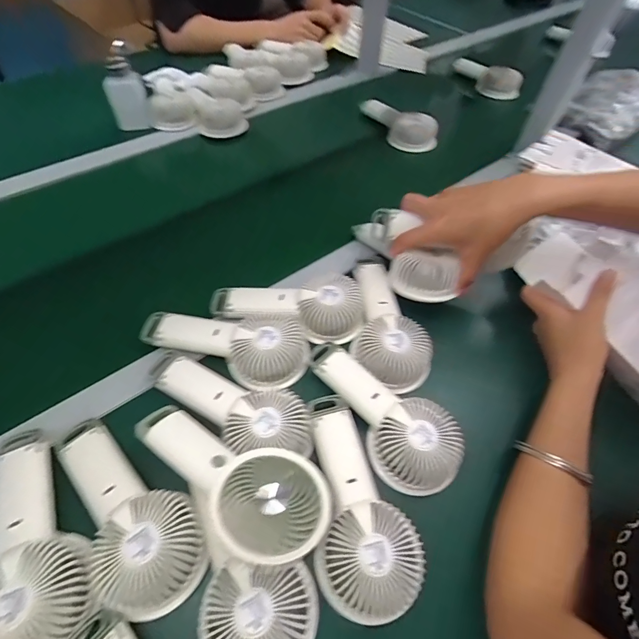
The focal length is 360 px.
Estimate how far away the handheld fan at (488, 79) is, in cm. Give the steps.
Edge pixels: (452, 67), (523, 81)
True size ~ 17.2 cm
Size in pixels = sqrt((523 - 452)**2 + (81 - 67)**2) = 72 px
Distance from the camera = focal length * true size / size in pixels = 360 * 17.2 / 72 = 86.0 cm
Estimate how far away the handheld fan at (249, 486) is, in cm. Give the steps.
Edge pixels: (172, 406), (269, 566)
True size ~ 15.3 cm
Size in pixels = sqrt((269 - 172)**2 + (566 - 406)**2) = 187 px
Distance from the camera = focal length * true size / size in pixels = 360 * 15.3 / 187 = 29.5 cm
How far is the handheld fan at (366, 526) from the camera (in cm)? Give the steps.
Edge pixels: (344, 401), (351, 621)
True size ~ 19.7 cm
Size in pixels = sqrt((351 - 344)**2 + (621 - 401)**2) = 220 px
Distance from the camera = focal length * true size / size in pixels = 360 * 19.7 / 220 = 32.2 cm
